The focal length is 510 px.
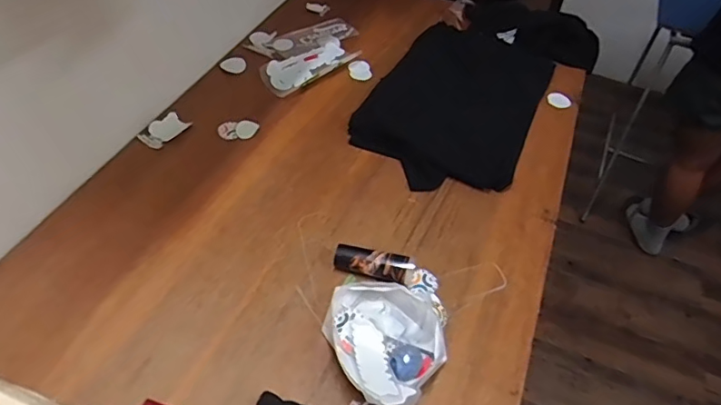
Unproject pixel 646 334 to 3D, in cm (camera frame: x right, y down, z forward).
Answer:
(101.2, 46.6, 175.7)

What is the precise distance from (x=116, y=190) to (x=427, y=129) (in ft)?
2.16

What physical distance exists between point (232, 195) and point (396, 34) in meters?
0.73

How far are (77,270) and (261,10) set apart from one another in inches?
32.86

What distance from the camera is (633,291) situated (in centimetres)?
187.4

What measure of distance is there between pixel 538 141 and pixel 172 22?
0.89 meters

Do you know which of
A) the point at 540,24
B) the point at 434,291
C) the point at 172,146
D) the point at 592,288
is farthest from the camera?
the point at 592,288

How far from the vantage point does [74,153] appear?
3.409 ft

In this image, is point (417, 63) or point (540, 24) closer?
point (417, 63)

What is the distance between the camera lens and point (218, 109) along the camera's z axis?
1204mm

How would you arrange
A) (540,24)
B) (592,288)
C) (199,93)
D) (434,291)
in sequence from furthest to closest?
(592,288), (540,24), (199,93), (434,291)

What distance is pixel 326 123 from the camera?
3.857 ft

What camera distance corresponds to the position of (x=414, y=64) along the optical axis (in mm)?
1275

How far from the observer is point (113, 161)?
1.10m

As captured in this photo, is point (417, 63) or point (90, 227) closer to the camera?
point (90, 227)

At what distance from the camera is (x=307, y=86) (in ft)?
4.16

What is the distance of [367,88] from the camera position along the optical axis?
1304 millimetres

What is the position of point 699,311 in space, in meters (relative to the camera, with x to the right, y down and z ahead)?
(1.269, 0.409, 1.850)

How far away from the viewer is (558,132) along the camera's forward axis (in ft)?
4.03

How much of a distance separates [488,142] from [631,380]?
1.06 meters

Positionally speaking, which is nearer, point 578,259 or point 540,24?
point 540,24

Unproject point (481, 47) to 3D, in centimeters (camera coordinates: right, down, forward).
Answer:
(33.2, -42.2, 136.9)

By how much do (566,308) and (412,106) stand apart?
3.487 ft
